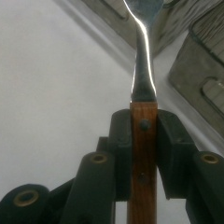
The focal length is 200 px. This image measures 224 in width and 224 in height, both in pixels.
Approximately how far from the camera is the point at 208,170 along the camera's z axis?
0.060m

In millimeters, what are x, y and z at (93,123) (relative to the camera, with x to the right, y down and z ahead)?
(-17, 11, 199)

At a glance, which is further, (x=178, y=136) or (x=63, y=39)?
(x=63, y=39)

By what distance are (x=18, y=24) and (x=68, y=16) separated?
0.183 feet

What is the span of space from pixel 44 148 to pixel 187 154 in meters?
0.156

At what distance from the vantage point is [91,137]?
19.5cm

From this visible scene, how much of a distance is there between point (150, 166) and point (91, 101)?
130 millimetres

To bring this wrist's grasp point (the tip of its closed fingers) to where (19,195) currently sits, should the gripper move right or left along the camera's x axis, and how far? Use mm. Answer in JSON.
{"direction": "left", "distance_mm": 42}

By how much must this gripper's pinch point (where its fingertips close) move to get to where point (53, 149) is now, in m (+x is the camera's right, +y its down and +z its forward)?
(-0.070, 0.029, 0.082)

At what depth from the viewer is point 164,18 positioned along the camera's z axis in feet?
0.493

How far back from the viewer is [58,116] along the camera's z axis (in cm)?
20.2

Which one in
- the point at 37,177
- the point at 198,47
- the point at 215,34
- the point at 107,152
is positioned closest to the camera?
the point at 107,152

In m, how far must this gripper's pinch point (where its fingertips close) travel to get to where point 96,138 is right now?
0.091

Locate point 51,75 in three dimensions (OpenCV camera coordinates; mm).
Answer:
(-61, -38, 213)

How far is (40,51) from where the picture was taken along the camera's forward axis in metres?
0.221

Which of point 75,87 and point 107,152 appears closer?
point 107,152

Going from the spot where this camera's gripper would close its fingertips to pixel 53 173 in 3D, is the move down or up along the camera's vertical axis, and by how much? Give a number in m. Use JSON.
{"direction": "down", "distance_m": 0.050}

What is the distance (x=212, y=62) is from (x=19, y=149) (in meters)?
0.179

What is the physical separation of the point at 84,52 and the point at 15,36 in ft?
0.257

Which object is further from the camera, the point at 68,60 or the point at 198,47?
the point at 68,60

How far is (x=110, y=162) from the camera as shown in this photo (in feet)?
0.213

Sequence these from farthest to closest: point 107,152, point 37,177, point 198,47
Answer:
point 37,177 → point 198,47 → point 107,152

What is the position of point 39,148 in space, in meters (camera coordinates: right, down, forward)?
(-0.067, 0.034, 0.194)

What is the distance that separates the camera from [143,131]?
0.273ft

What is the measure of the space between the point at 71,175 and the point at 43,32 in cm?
15.6

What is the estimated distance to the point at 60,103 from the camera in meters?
0.205

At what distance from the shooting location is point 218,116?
16.8 cm
